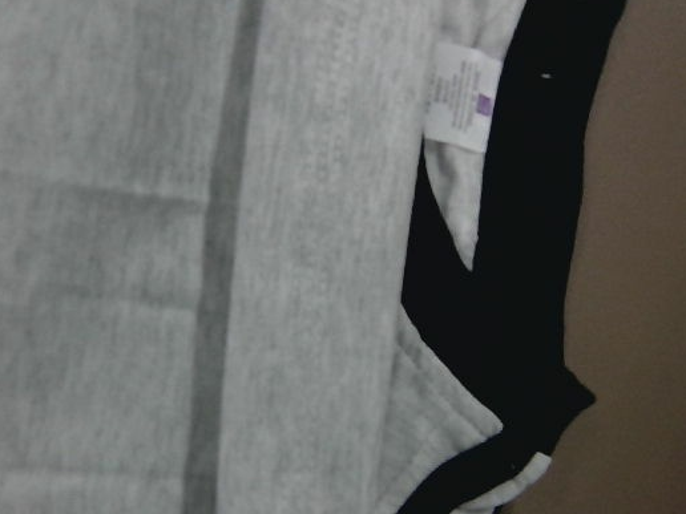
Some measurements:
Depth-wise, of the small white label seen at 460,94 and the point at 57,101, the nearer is the point at 57,101.
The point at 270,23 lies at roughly 5.7 inches from the camera.
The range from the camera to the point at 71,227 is 5.2 inches.
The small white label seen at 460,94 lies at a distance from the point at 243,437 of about 3.9 inches.
